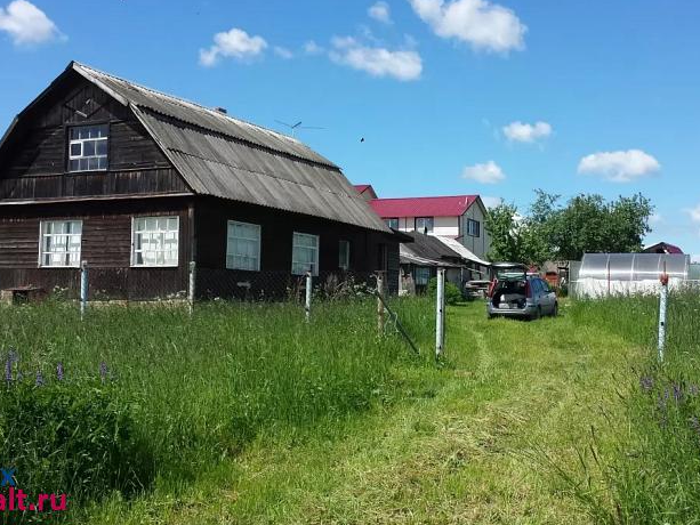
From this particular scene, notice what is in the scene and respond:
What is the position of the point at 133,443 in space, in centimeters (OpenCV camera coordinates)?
(-165, 138, 503)

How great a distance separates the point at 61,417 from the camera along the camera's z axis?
15.1ft

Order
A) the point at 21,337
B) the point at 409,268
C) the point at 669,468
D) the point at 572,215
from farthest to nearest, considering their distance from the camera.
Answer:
the point at 572,215 → the point at 409,268 → the point at 21,337 → the point at 669,468

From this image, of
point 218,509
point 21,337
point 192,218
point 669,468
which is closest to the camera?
point 669,468

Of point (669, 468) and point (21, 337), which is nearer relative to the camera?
point (669, 468)

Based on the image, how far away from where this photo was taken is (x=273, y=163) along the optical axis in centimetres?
2408

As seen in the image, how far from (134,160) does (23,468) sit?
1626 cm

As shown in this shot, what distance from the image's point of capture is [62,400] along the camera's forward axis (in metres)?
4.65

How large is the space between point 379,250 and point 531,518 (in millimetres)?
25085

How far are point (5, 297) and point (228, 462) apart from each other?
18279 mm

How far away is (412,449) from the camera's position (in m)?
5.88

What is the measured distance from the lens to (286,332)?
335 inches

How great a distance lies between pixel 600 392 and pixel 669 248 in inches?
2164

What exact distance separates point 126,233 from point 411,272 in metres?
23.8

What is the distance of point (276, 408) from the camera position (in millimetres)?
6558

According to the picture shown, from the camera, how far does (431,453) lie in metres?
5.70

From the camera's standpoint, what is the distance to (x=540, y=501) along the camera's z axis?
4.52 meters

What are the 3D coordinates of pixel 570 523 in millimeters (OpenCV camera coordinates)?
(1391, 1646, 4105)

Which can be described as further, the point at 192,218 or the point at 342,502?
the point at 192,218

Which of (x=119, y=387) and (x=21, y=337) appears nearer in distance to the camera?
(x=119, y=387)

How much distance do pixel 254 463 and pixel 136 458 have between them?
3.35ft

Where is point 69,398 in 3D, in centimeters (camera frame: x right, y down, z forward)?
(-198, 96, 466)

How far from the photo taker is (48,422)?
448 centimetres
